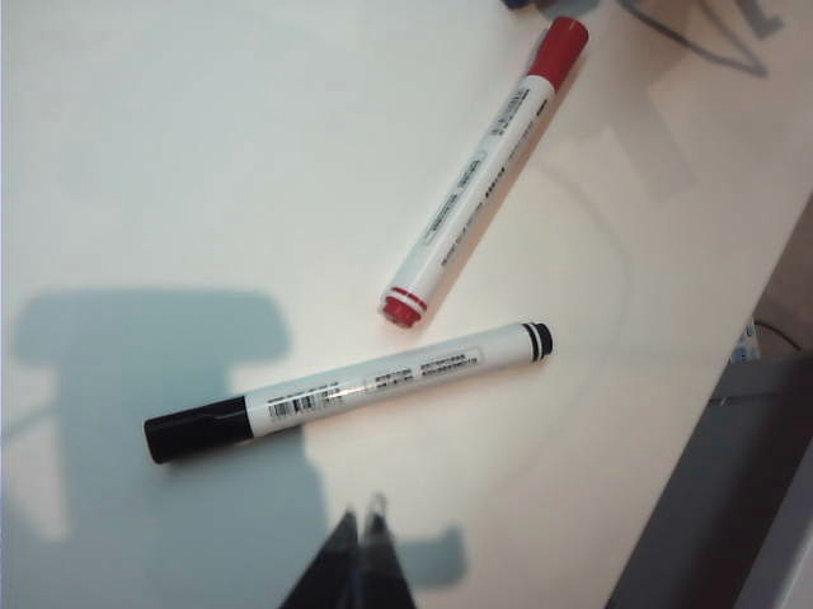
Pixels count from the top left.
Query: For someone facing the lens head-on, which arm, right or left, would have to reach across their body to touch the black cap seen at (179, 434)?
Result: Left
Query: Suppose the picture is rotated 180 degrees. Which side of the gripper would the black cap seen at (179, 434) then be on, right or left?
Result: Right
